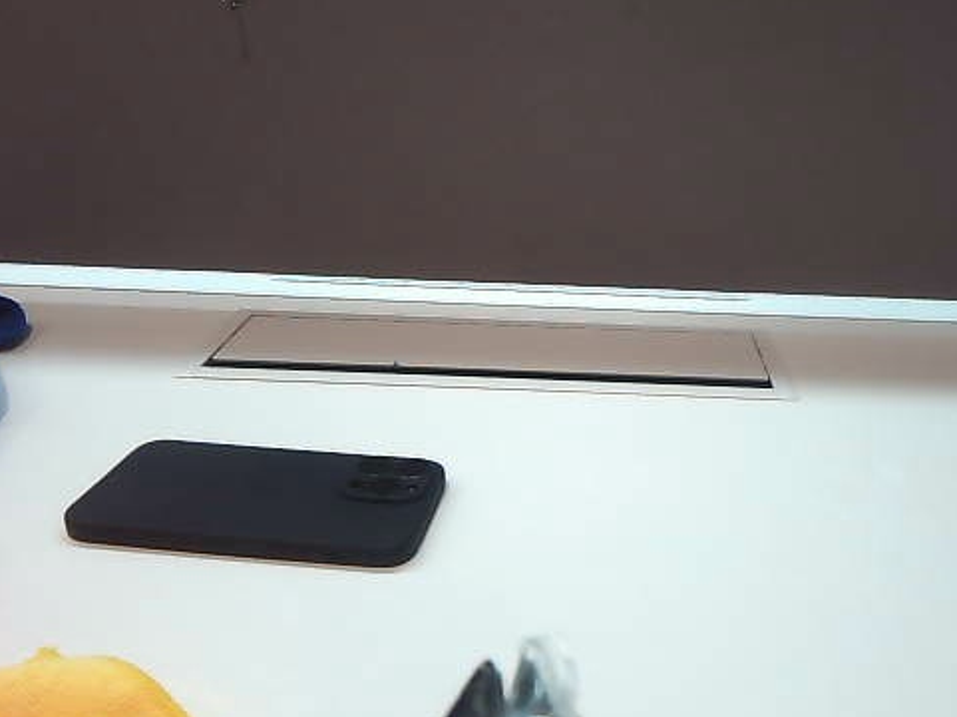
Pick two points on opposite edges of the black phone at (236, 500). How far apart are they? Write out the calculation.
Real size ≈ 16.4 cm
Edges: (90, 489), (431, 515)
Size in pixels = √((431 - 90)² + (515 - 489)²) = 342 px
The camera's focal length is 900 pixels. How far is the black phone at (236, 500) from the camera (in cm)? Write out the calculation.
Depth = focal length · real size / size in pixels = 900 · 16.4 / 342 = 43.2 cm
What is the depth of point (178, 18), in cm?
62.5
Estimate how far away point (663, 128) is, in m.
0.658
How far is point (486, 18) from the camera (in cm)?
62.7
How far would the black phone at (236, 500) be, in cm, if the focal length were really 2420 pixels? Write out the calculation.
Depth = focal length · real size / size in pixels = 2420 · 16.4 / 342 = 116.0 cm
